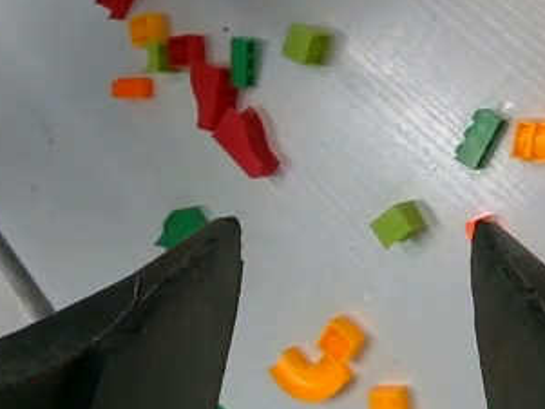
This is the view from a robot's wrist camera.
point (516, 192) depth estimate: 27.8cm
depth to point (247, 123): 34.3cm
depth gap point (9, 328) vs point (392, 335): 16.6cm
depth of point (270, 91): 34.7cm
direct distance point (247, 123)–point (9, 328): 24.1cm
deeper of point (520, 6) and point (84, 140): Point (84, 140)
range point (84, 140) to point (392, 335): 21.9cm
